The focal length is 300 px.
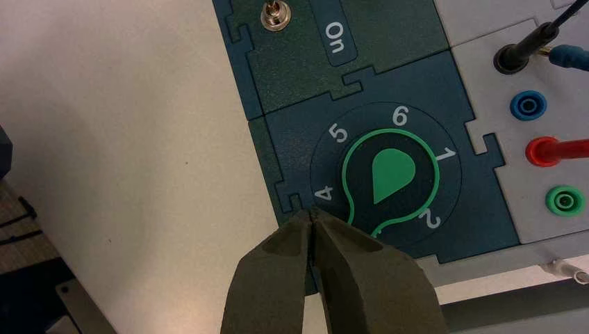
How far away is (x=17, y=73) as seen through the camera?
30.5 centimetres

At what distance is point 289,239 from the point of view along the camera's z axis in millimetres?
99

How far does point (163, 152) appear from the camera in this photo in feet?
0.880

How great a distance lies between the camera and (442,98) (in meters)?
0.142

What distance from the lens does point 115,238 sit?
0.277m

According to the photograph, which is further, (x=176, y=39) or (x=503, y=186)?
(x=176, y=39)

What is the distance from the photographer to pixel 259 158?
0.160m

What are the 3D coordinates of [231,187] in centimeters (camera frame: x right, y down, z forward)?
(-5.3, 1.9, 25.4)

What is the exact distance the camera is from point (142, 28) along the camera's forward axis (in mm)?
276

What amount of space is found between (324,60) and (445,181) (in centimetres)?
8.6

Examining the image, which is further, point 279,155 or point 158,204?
point 158,204

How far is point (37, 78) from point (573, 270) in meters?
0.437

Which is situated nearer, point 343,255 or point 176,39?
point 343,255

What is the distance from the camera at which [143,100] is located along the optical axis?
27.4 cm

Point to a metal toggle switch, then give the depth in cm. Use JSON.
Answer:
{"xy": [276, 14], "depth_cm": 15.7}

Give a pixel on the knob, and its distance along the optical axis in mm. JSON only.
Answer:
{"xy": [391, 177], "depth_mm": 127}

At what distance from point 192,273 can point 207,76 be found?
175 millimetres

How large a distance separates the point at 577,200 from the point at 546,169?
1.7 cm

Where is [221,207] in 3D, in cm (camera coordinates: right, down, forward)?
(-6.2, 3.6, 25.6)
